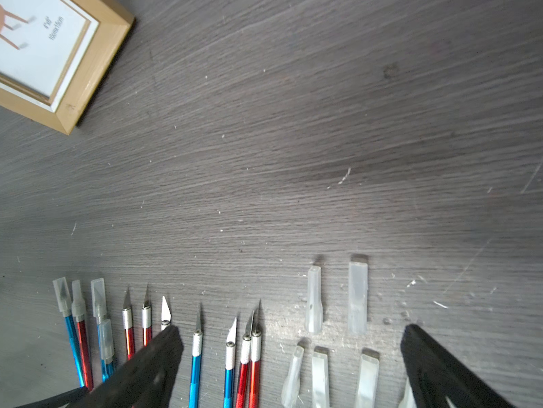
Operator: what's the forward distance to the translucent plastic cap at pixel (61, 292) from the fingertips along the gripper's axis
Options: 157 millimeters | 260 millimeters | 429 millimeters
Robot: 157 millimeters
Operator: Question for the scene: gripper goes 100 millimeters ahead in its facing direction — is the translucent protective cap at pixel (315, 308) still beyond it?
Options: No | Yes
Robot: No
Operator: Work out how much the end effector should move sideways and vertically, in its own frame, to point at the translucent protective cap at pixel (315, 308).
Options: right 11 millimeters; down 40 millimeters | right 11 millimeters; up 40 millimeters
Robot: right 11 millimeters; down 40 millimeters
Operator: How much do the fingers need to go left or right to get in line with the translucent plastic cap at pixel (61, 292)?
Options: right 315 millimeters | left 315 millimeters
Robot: left 315 millimeters
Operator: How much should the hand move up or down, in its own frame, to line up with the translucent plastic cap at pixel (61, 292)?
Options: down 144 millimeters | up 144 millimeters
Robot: down 144 millimeters
